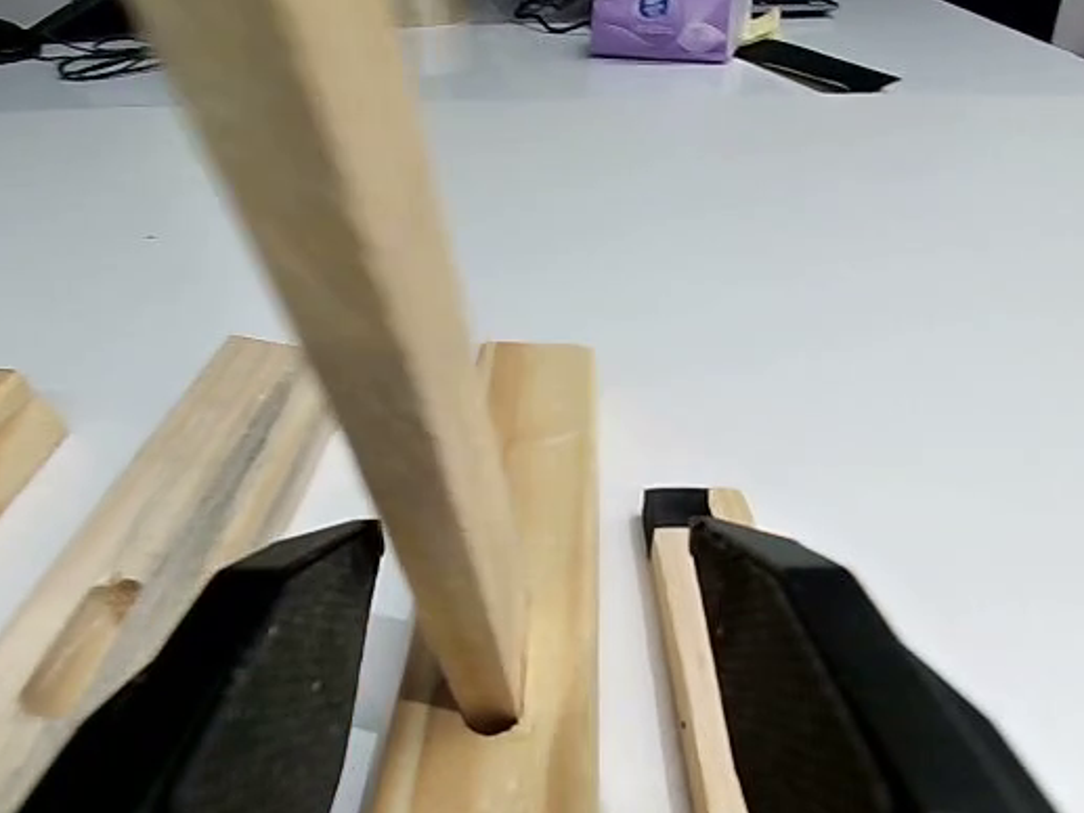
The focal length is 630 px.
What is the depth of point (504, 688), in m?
0.098
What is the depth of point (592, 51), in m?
0.541
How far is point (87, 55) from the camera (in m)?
0.632
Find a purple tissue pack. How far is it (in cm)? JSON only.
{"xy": [661, 9], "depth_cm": 49.5}
